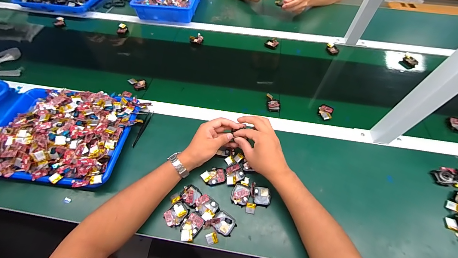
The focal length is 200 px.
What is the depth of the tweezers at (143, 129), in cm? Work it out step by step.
Edges: (152, 112), (132, 147)
Actual span across the view ≈ 10.9 cm
Span in pixels = √((152 − 132)² + (147 − 112)²) = 40 px
Distance from the camera = focal length × actual span ÷ span in pixels = 200 × 10.9 ÷ 40 = 54.5 cm
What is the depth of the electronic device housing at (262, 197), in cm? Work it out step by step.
Edges: (262, 186), (262, 205)
Actual span across the view ≈ 4.2 cm
Span in pixels = 205 − 186 = 19 px
Distance from the camera = focal length × actual span ÷ span in pixels = 200 × 4.2 ÷ 19 = 44.2 cm
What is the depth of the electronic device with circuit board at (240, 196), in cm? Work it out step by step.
Edges: (244, 185), (236, 204)
Actual span across the view ≈ 4.7 cm
Span in pixels = √((244 − 236)² + (204 − 185)²) = 21 px
Distance from the camera = focal length × actual span ÷ span in pixels = 200 × 4.7 ÷ 21 = 44.8 cm
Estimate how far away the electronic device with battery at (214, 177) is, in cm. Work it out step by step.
Edges: (200, 175), (225, 175)
Actual span across the view ≈ 5.9 cm
Span in pixels = 225 − 200 = 25 px
Distance from the camera = focal length × actual span ÷ span in pixels = 200 × 5.9 ÷ 25 = 47.2 cm
